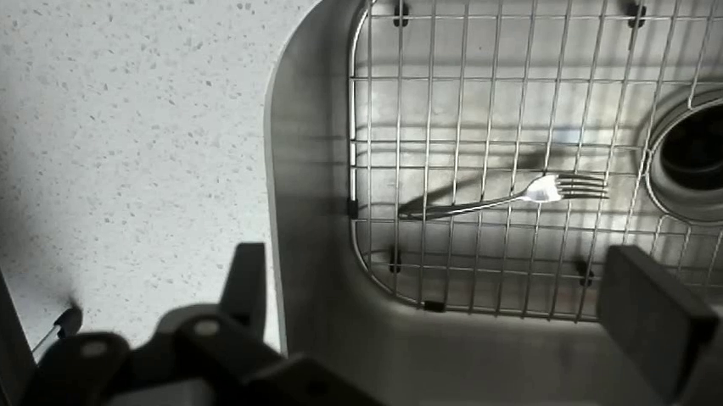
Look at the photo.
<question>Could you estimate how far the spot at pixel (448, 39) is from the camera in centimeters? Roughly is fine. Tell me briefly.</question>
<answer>42 centimetres from the camera.</answer>
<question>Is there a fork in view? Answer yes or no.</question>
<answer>yes</answer>
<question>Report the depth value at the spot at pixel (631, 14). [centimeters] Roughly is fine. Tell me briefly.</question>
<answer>40 centimetres from the camera.</answer>
